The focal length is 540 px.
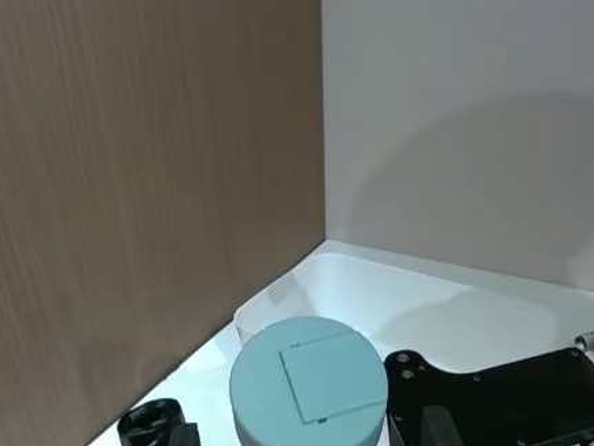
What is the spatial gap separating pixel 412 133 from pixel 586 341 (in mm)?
631

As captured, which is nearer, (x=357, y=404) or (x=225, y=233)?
(x=357, y=404)

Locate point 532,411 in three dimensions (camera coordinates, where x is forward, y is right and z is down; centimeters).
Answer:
(22.3, 9.9, 7.9)

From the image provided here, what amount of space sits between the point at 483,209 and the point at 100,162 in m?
0.570

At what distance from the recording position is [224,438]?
1.849 feet

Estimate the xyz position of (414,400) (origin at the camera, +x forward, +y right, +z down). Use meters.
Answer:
(0.230, 0.051, 0.077)

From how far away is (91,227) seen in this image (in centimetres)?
53.0

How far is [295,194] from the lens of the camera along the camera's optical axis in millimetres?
884

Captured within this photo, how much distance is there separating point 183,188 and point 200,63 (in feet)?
0.476

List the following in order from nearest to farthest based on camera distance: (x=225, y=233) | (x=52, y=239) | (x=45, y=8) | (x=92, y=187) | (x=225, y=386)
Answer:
(x=45, y=8) → (x=52, y=239) → (x=92, y=187) → (x=225, y=386) → (x=225, y=233)

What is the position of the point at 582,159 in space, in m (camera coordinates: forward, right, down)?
(0.741, 0.387, -0.085)

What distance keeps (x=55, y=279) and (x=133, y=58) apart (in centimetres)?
23.0

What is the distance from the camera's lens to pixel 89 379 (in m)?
0.557

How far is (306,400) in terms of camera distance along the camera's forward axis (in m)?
0.165

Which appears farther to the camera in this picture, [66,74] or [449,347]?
[449,347]

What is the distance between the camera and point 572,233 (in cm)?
78.3

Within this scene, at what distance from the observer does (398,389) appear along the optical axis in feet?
0.776

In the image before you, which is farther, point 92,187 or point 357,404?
point 92,187

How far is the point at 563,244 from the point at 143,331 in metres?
0.603

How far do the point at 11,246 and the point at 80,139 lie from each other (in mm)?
116

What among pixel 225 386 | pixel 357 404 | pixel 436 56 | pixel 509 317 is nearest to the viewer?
pixel 357 404

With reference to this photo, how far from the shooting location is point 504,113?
770 mm

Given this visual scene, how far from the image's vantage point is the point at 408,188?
0.889 metres
